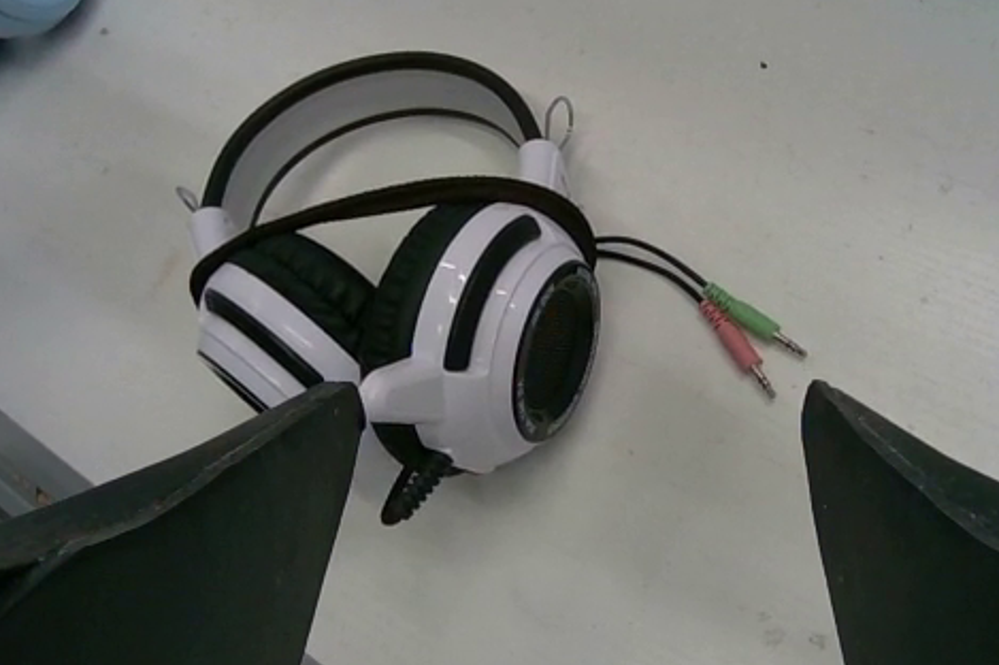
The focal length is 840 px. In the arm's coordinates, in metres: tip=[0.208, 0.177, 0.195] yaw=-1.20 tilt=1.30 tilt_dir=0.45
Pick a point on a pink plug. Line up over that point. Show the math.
Pink plug: at (733, 342)
Going straight down, the gripper lands at: (731, 541)
Error right in the image ~ 0.005 m
Error up in the image ~ 0.075 m
Image right, in the arm's axes = (cos(yaw), sin(yaw)) = (cos(-1.20), sin(-1.20)) = (0.362, -0.932)
Image up, in the arm's axes = (-sin(yaw), cos(yaw)) = (0.932, 0.362)
Move = error right * image right + error up * image up = 0.005 * (0.362, -0.932) + 0.075 * (0.932, 0.362) = (0.072, 0.022) m
New position = tip + move = (0.208, 0.177) + (0.072, 0.022) = (0.280, 0.199) m
Length of the move = sqrt(0.072**2 + 0.022**2) = 0.075 m
Lined up to begin with (within 0.02 m)? 0.075 >= 0.02, so no
